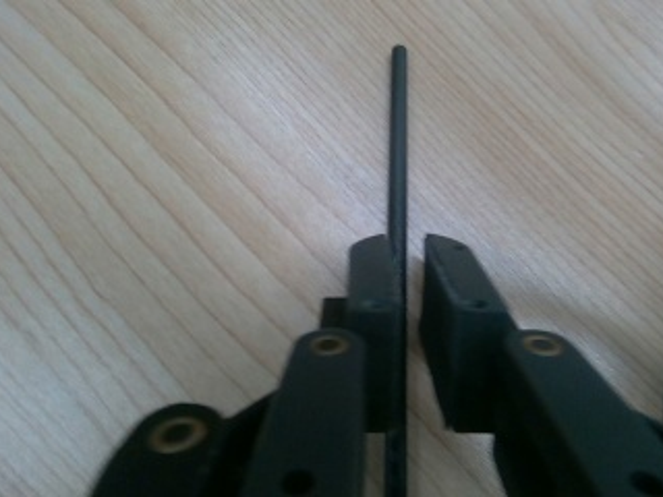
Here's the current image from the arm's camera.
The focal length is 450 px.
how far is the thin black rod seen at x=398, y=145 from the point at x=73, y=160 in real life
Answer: 0.088 m
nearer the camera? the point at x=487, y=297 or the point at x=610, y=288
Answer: the point at x=487, y=297
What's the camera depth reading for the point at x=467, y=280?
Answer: 0.078 m
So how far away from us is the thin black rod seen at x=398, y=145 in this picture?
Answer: 0.121 m
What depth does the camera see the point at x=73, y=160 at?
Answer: 0.127 m
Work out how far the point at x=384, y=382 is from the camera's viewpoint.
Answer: 0.074 m
